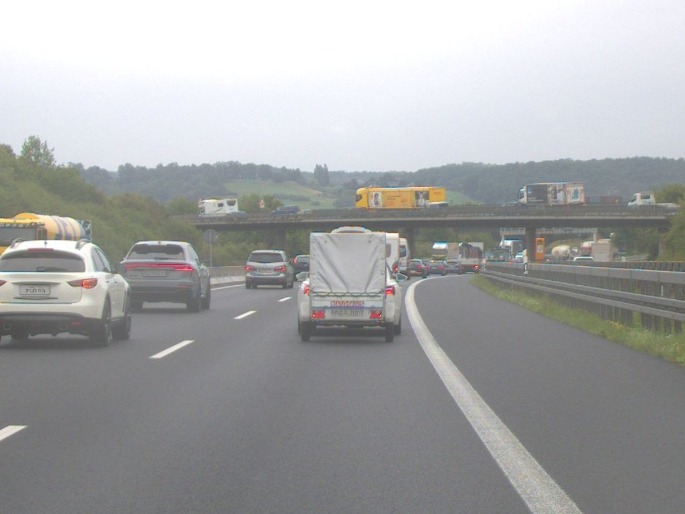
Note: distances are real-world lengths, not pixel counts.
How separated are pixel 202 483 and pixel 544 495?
218 centimetres

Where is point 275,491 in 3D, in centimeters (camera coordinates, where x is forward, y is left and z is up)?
(1354, 41, -143)

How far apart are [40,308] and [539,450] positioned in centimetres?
1689

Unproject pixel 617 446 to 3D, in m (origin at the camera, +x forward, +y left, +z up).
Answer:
(16.83, -2.10, -1.44)

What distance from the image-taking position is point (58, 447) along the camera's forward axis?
1646 centimetres

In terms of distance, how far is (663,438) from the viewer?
17.6 metres

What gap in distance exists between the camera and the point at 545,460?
623 inches

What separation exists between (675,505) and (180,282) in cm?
3877

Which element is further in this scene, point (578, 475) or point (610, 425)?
point (610, 425)

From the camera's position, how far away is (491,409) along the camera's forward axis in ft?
67.3

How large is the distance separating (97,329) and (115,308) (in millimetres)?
584

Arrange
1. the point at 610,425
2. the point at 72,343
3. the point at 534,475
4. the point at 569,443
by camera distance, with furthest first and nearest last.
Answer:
the point at 72,343
the point at 610,425
the point at 569,443
the point at 534,475

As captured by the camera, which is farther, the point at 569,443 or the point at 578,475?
the point at 569,443

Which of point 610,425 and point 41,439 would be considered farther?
point 610,425

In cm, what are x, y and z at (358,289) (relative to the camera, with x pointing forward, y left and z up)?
(3524, -26, -52)

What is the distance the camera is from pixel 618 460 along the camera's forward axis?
632 inches

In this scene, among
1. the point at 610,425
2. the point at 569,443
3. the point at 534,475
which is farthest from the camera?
the point at 610,425

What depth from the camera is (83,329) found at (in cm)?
3315

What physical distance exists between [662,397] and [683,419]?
286 cm

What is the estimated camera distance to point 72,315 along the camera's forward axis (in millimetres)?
32388

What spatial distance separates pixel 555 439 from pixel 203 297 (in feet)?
116

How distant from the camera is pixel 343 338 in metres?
35.4

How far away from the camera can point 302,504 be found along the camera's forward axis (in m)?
12.9
